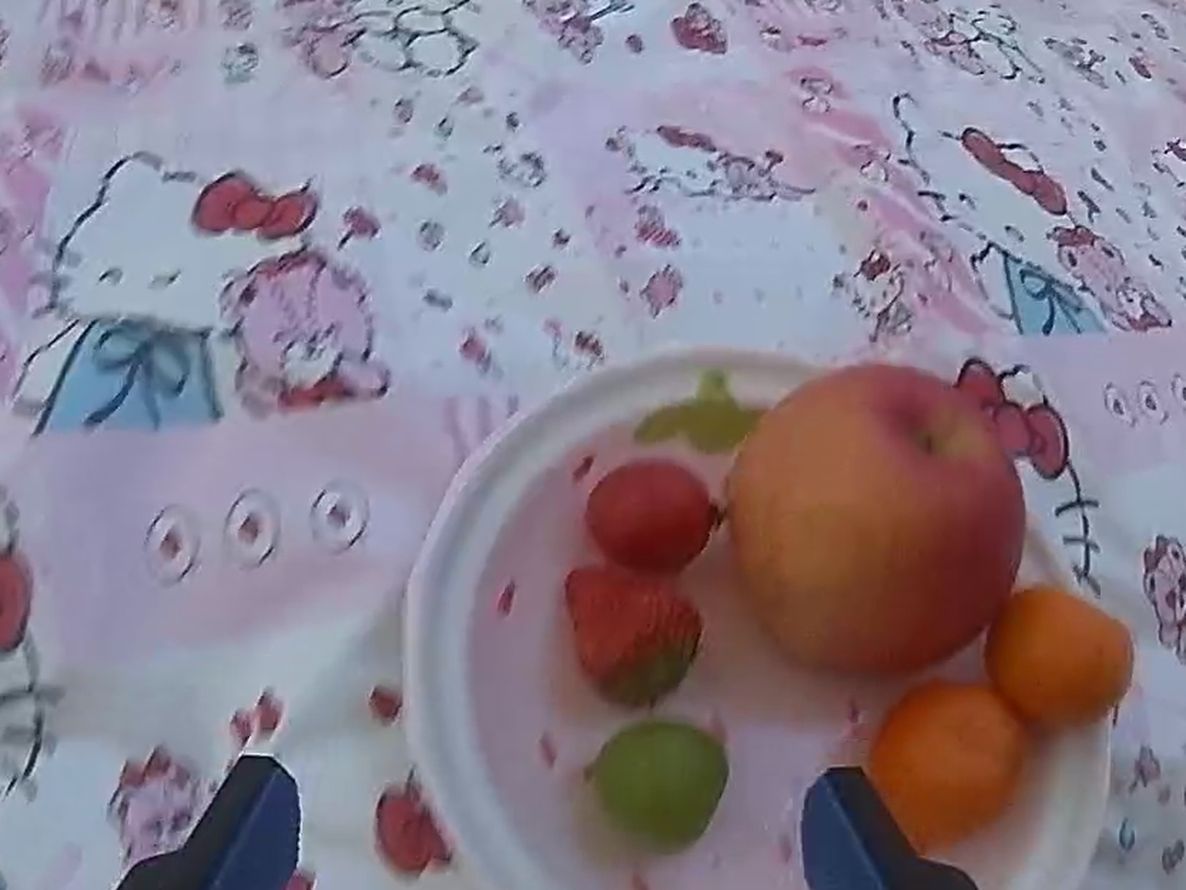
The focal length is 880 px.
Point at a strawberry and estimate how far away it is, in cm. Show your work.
Location: (632, 622)
Endpoints: (570, 622), (693, 657)
Apparent span = √((693 − 570)² + (657 − 622)²) = 128 px
Real span ≈ 3.2 cm
Distance from the camera = focal length × real span / apparent span = 880 × 3.2 / 128 = 22.0 cm
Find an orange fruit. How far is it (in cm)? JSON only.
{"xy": [1059, 655], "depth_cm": 19.6}
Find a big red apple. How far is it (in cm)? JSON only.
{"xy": [878, 501], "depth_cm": 18.8}
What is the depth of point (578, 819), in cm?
20.7
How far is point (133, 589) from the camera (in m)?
0.21
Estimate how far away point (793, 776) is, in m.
0.22
